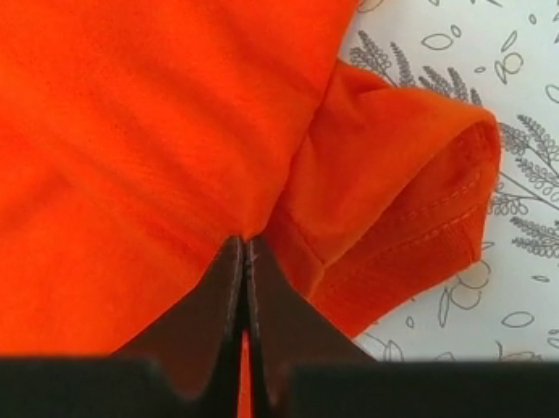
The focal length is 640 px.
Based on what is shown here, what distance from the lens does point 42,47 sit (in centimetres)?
18.6

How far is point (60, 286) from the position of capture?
0.717 ft

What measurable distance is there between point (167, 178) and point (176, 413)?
150 mm

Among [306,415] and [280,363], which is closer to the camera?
[306,415]

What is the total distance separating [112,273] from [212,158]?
5.9 cm

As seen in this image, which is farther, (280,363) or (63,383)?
(280,363)

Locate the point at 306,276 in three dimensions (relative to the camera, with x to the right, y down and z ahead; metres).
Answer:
(0.008, 0.020, 0.187)

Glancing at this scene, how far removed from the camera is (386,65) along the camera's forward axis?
19.6 centimetres

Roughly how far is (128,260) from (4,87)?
68 millimetres

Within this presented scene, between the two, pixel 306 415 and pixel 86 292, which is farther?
pixel 86 292

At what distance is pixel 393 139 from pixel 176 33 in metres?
0.071

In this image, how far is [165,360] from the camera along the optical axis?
0.257 ft

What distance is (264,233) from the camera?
0.626 feet

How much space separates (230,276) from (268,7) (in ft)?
0.325

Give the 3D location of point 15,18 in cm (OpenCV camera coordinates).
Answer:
(-8.0, -5.8, 18.5)

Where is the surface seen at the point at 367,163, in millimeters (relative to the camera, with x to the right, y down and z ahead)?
(25, -13, 179)

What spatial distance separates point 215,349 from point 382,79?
0.126 m

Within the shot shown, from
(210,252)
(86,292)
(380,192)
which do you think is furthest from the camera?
(86,292)

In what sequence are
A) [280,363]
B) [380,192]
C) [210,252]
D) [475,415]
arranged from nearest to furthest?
[475,415], [280,363], [380,192], [210,252]

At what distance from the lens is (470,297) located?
0.211 metres

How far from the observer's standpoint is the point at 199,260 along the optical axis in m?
0.200

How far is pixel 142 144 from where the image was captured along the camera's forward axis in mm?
188

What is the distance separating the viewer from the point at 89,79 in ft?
0.612
